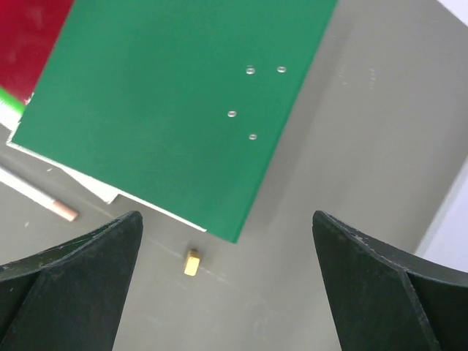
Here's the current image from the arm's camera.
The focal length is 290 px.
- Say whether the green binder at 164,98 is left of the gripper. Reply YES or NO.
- YES
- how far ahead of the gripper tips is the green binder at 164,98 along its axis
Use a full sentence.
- The fingertips would draw even with the green binder at 164,98 after a forward move of 19.4 centimeters.
